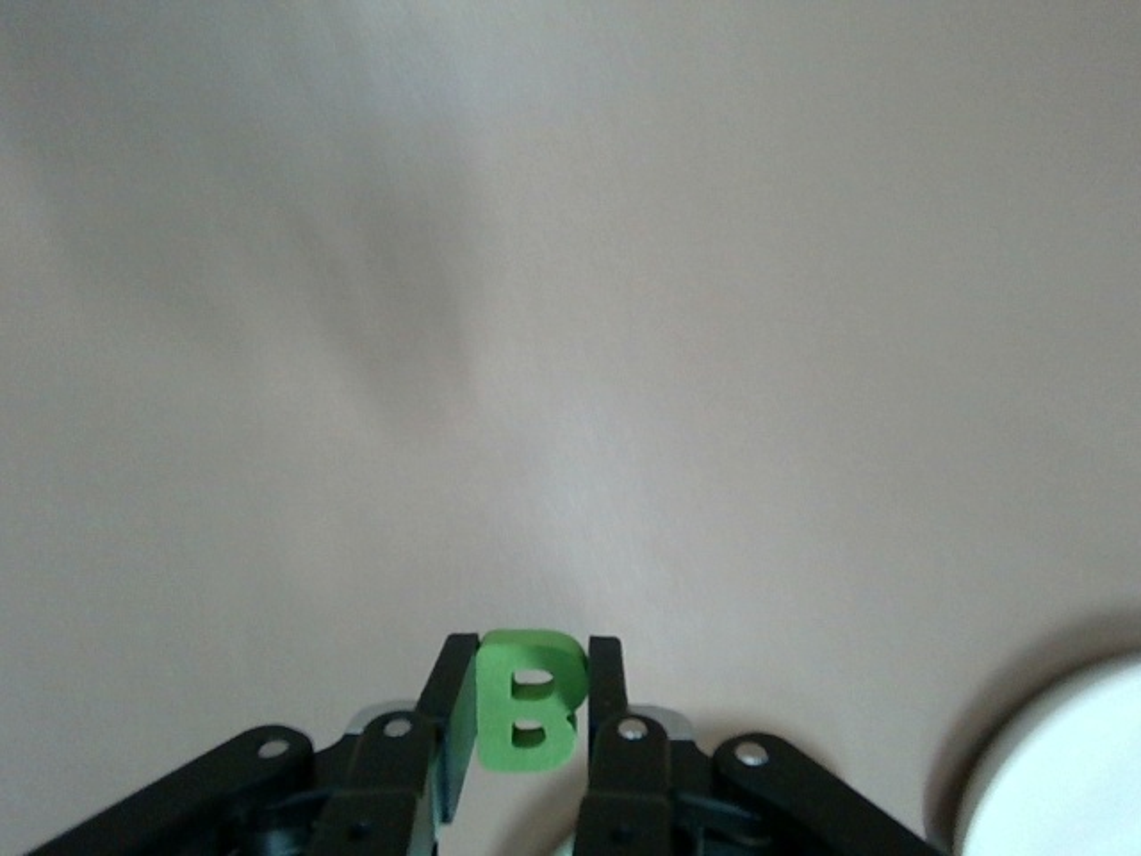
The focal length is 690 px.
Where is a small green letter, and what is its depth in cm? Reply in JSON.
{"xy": [537, 735], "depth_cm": 15.0}
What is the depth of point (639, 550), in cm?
28.7
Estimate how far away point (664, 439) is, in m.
0.275
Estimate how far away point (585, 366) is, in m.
0.260
